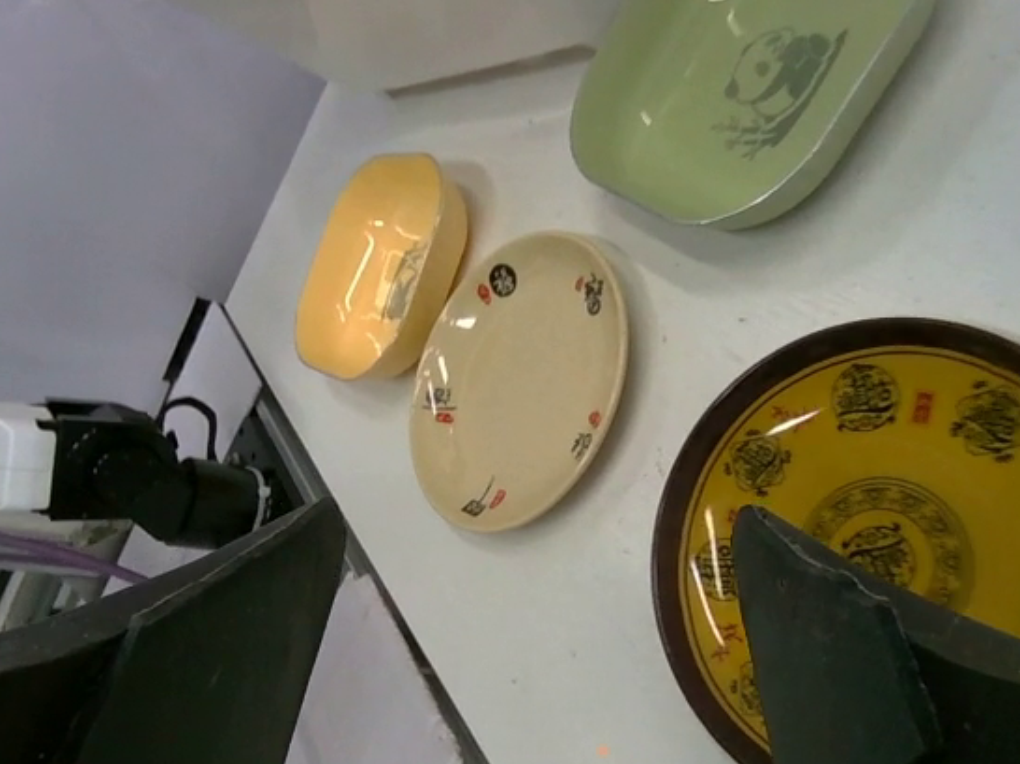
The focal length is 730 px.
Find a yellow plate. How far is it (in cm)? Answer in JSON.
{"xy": [389, 253], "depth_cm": 49.5}
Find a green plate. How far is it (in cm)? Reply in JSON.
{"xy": [725, 94], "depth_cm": 32.2}
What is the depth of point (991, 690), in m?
0.06
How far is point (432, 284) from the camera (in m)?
0.41
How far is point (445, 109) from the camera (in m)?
0.50
